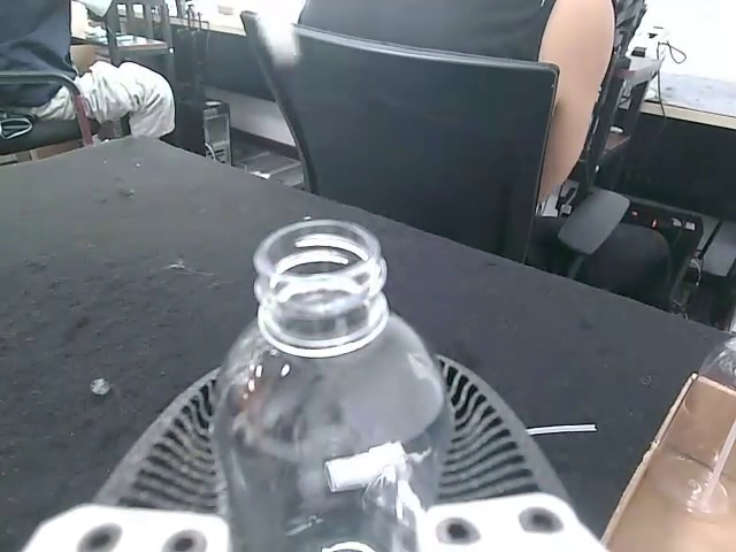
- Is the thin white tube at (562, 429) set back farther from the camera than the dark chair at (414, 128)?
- No.
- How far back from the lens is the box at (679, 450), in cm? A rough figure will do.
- 31 cm.
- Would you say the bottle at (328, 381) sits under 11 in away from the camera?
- Yes.
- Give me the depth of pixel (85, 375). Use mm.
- 362 mm.
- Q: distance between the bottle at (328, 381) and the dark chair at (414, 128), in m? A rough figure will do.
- 0.66 m.
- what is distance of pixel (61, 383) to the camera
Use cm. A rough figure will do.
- 35 cm.
